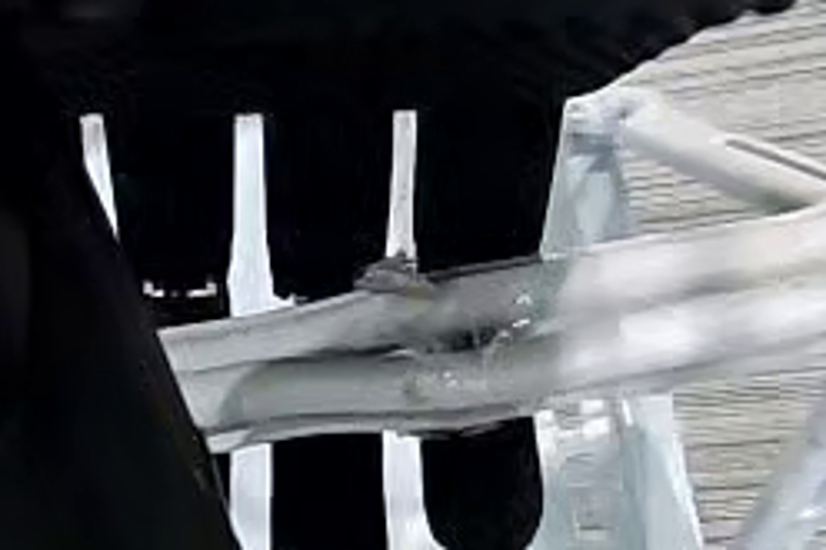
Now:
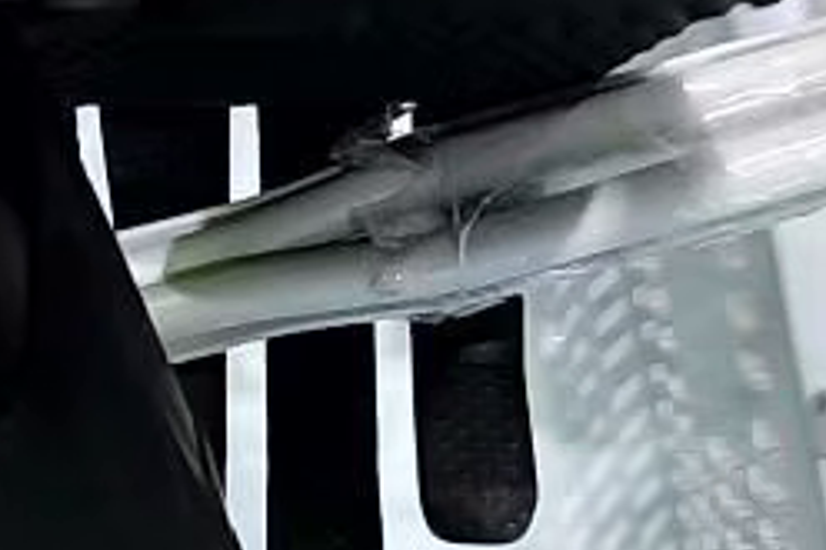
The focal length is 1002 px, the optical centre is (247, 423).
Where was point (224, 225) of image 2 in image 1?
moved
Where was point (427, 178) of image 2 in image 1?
moved
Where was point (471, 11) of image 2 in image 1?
on the gripper
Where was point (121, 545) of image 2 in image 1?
on the gripper
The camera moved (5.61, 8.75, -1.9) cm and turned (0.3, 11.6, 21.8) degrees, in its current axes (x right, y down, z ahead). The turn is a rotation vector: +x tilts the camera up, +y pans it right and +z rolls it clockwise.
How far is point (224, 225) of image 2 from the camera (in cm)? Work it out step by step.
Same point in image 1: it moved, so can't triangulate
Depth ≈ 10.7 cm
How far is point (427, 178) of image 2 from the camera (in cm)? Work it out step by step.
Same point in image 1: it moved, so can't triangulate
Depth ≈ 9.9 cm
